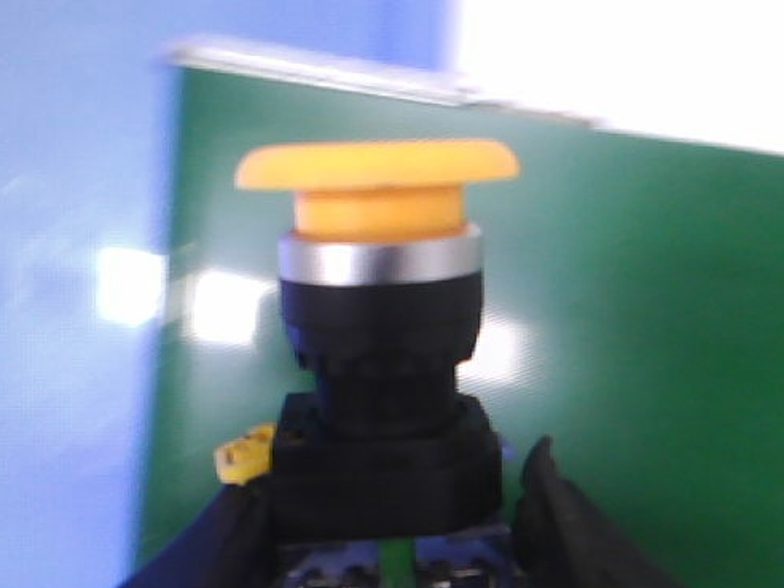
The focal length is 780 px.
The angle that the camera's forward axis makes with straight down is 2 degrees.
